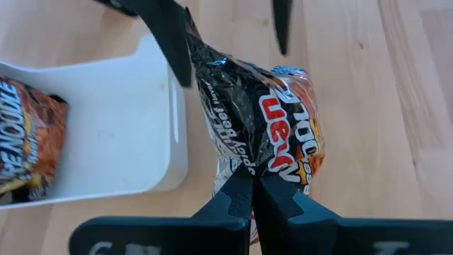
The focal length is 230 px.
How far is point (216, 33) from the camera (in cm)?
30.3
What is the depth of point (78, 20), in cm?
32.8
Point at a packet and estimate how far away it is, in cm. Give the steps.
Location: (33, 110)
Opposite edges: (33, 89), (33, 199)
Span in pixels = 199 − 89 = 110 px
True span ≈ 11.1 cm
Distance from the camera = focal length × true span ÷ span in pixels = 230 × 11.1 ÷ 110 = 23.2 cm
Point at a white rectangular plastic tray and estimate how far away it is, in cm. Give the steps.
Location: (124, 153)
Opposite edges: (81, 64), (97, 196)
Span in pixels = √((97 − 81)² + (196 − 64)²) = 133 px
True span ≈ 14.8 cm
Distance from the camera = focal length × true span ÷ span in pixels = 230 × 14.8 ÷ 133 = 25.6 cm
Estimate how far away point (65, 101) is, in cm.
27.6
